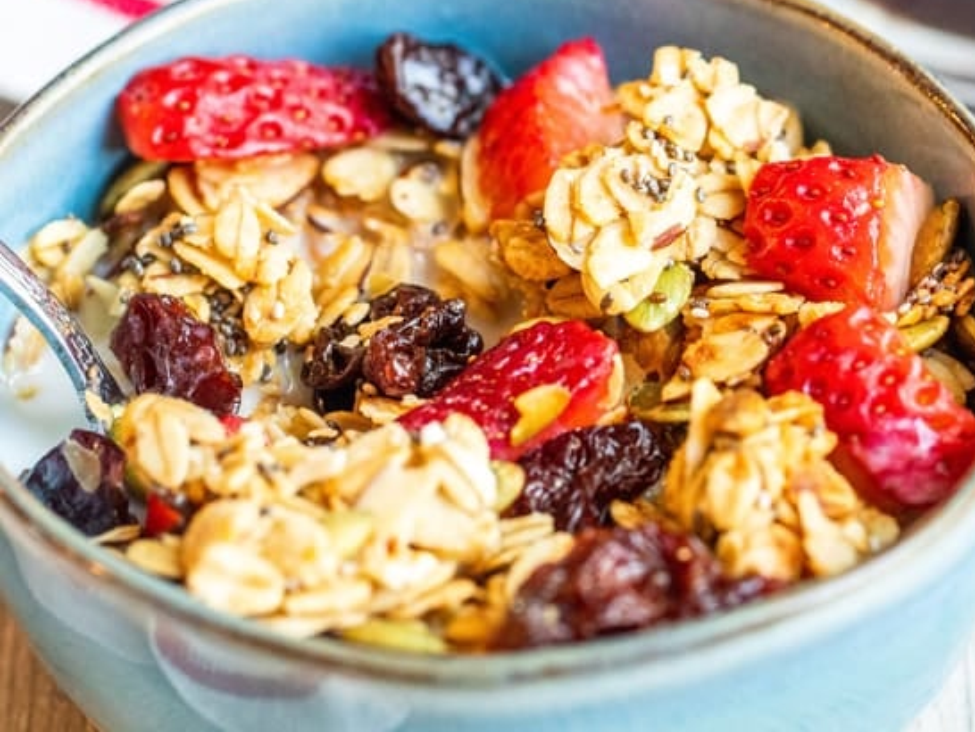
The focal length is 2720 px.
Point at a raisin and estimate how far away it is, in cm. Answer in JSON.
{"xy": [622, 588], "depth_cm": 24.9}
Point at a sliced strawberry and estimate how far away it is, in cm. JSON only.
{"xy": [245, 109], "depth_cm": 30.6}
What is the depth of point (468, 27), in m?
0.32
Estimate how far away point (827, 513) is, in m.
0.26
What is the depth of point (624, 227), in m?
0.28
